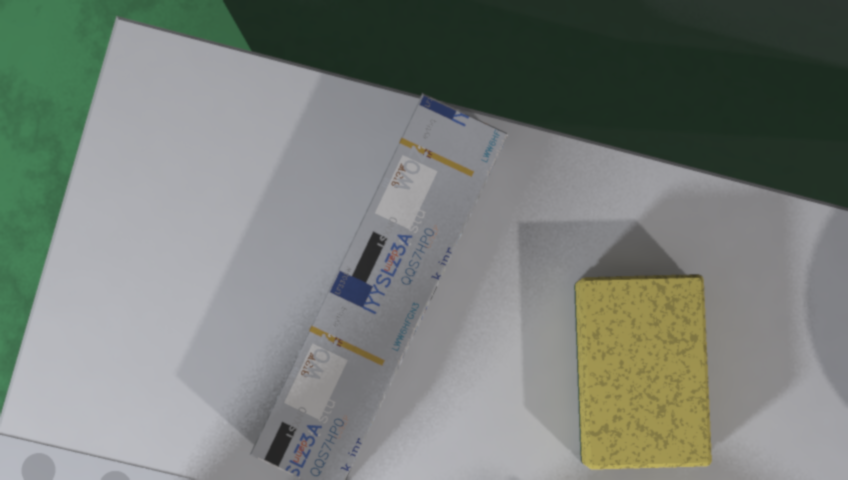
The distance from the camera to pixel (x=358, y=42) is 1042 mm.
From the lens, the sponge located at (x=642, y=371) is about 679 mm away.
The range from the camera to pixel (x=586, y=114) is 1081 mm.
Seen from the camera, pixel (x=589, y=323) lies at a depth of 681 mm.
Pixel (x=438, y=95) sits 1164 mm from the camera.
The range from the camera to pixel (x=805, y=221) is 717 mm.
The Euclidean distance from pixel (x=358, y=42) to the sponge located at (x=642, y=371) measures 446 mm.
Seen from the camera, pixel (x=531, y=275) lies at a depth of 715 mm.
